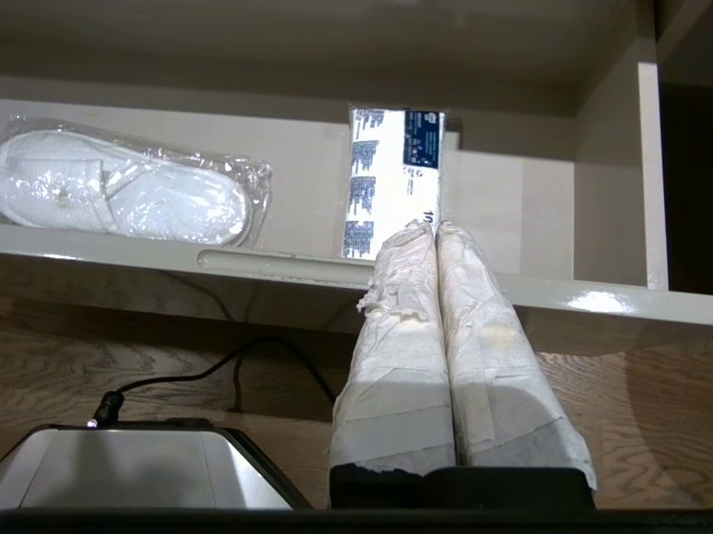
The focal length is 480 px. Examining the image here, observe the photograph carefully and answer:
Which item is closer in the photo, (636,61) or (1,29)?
(636,61)

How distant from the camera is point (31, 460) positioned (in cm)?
61.1

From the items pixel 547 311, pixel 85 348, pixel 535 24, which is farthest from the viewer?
pixel 85 348

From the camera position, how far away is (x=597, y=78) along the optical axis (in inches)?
18.40

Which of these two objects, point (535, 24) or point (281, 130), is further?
point (281, 130)

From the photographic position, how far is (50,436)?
24.35 inches

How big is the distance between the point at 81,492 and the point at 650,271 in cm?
66.1

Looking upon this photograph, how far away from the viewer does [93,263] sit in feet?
1.019

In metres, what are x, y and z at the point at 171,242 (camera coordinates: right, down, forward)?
(-0.115, -0.015, 0.309)

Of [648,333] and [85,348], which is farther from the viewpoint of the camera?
[85,348]

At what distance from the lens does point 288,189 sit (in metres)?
0.541

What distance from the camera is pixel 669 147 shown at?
3.045 ft

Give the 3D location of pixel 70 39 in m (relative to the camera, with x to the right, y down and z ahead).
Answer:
(-0.337, -0.269, 0.590)

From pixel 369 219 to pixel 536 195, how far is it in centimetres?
18.9

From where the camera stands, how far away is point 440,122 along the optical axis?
508mm

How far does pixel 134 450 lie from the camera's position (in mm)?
604

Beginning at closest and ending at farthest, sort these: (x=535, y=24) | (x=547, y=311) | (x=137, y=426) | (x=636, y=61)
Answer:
(x=547, y=311)
(x=636, y=61)
(x=535, y=24)
(x=137, y=426)

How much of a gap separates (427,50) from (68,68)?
1.405ft

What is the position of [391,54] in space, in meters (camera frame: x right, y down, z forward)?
(0.039, -0.234, 0.528)

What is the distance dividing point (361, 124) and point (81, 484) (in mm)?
540

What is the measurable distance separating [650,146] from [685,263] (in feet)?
2.100

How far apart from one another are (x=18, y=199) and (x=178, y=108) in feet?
0.623

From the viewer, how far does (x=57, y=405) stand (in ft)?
2.900
